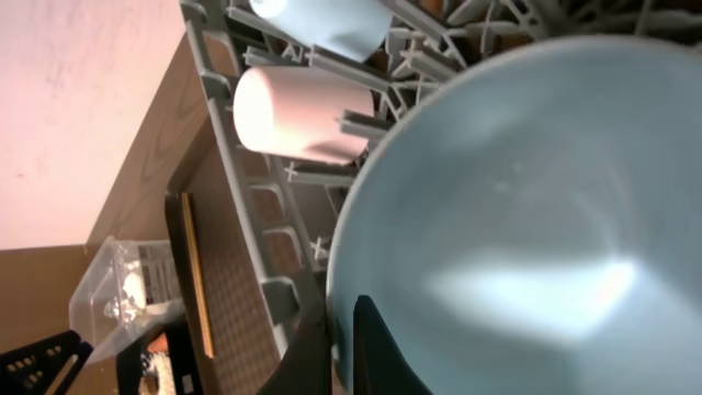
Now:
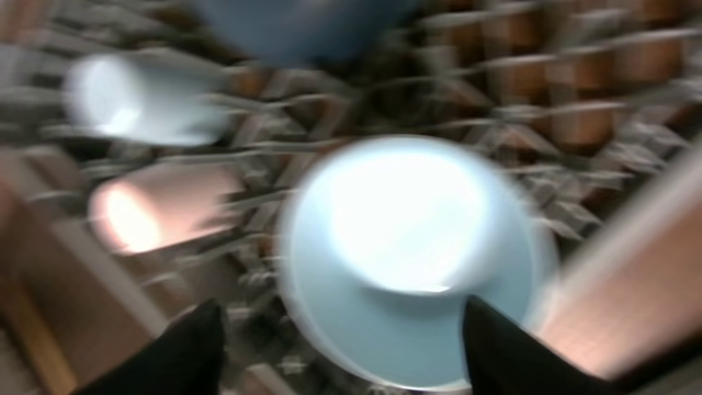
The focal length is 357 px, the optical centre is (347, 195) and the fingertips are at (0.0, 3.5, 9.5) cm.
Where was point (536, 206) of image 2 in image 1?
out of view
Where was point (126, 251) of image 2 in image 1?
[244, 148]
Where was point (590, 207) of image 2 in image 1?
out of view
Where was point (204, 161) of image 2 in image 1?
[339, 72]
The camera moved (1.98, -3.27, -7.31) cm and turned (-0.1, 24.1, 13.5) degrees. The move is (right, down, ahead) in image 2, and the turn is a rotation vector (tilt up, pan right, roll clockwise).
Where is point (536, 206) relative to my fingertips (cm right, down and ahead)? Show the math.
In image 1: out of view, so can't triangulate
Depth: about 25.4 cm
Right of the camera: about 13.6 cm
Down from the camera: about 0.8 cm
From the fingertips = (right, down, depth) - fingertips = (13.6, 0.8, 25.4) - (0.0, 3.5, 9.5) = (13.6, -2.7, 15.9) cm
Is that point where the fingertips would close? no
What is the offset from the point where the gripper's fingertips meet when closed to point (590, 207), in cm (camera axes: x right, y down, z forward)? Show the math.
In image 1: out of view, so can't triangulate
Depth: about 24.3 cm
Right of the camera: about 16.7 cm
Down from the camera: about 0.8 cm
From the fingertips = (right, down, depth) - fingertips = (16.7, 0.8, 24.3) - (0.0, 3.5, 9.5) = (16.7, -2.7, 14.8) cm
Is that point where the fingertips would close? no
